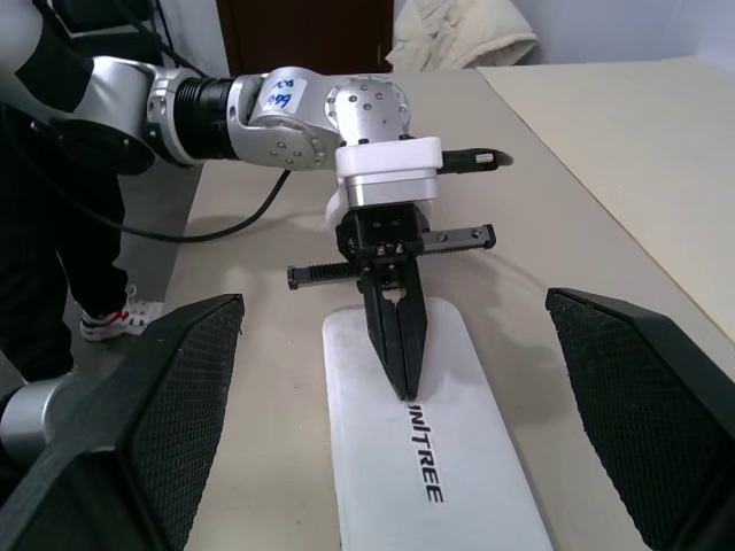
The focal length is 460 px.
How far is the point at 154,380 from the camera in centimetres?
6.3

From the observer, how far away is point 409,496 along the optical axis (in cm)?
22.4

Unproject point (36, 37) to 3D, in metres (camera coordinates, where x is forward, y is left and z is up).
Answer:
(0.266, 0.192, 0.141)

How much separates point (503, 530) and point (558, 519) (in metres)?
0.028

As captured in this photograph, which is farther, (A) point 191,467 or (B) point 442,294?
(B) point 442,294

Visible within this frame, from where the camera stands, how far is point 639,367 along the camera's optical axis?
7.1cm

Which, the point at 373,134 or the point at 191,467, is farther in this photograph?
the point at 373,134

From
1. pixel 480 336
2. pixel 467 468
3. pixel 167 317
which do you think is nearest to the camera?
pixel 167 317

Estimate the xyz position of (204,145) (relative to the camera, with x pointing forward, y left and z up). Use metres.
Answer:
(0.318, 0.109, 0.091)

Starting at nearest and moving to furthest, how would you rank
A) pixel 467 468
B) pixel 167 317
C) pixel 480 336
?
pixel 167 317
pixel 467 468
pixel 480 336

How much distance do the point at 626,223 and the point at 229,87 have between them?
0.343 m

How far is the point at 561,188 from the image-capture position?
0.440m

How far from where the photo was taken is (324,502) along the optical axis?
22.8 centimetres

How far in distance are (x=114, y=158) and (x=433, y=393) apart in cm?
27.1

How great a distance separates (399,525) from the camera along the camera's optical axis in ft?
0.706

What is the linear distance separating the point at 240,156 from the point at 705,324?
342 millimetres

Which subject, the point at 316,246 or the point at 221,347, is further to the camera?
the point at 316,246

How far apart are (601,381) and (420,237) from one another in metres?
0.174

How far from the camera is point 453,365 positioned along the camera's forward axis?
0.277m

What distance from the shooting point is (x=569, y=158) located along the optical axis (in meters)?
0.481

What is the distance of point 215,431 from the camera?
0.272 feet

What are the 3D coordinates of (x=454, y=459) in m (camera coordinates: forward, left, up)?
(0.235, -0.049, -0.096)
